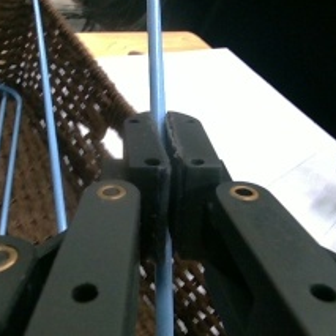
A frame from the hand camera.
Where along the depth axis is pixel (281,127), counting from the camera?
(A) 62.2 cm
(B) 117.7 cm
A
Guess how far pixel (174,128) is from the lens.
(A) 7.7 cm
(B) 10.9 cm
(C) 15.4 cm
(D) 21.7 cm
B
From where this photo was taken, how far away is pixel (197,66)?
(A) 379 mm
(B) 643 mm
B
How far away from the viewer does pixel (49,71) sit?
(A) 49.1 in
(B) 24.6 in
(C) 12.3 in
C
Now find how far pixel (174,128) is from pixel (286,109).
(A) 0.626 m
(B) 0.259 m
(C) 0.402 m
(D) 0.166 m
A
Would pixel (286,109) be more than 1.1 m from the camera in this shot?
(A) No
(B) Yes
A
